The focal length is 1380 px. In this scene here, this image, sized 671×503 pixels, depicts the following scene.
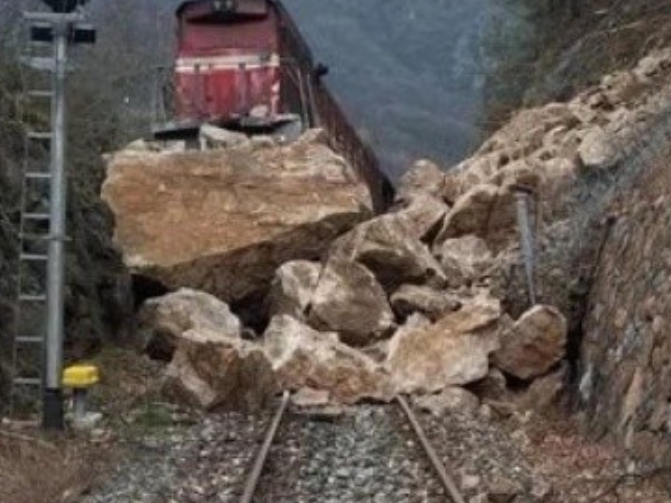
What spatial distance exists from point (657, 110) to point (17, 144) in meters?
8.22

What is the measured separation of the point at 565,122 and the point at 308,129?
5071 mm

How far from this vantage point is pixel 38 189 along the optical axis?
17.5 meters

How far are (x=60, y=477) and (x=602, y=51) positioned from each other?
65.2 feet

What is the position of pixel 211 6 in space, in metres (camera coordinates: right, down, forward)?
(-2.53, -5.01, 28.13)

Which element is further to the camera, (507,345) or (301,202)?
(301,202)

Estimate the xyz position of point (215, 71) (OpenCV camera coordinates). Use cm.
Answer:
(-244, -365, 2794)

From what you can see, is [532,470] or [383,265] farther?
[383,265]

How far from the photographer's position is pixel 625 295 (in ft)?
43.9

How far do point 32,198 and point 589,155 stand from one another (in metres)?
7.79

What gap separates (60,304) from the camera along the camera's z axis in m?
13.2

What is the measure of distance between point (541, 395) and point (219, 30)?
15.3 meters

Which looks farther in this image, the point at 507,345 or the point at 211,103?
the point at 211,103

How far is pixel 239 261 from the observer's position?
73.7ft

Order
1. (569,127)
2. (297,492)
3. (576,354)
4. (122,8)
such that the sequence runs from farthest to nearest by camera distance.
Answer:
1. (122,8)
2. (569,127)
3. (576,354)
4. (297,492)

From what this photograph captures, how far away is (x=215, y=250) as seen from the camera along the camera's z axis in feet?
73.1

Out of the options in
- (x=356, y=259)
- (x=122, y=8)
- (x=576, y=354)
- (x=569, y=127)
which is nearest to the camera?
(x=576, y=354)

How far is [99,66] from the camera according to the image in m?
34.0

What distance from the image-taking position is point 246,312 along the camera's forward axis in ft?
74.4

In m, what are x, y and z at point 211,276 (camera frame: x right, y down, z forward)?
(-1.99, 0.40, 22.24)

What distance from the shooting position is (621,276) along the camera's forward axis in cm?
1380

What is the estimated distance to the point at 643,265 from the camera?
12900mm

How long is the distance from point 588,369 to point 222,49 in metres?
15.7
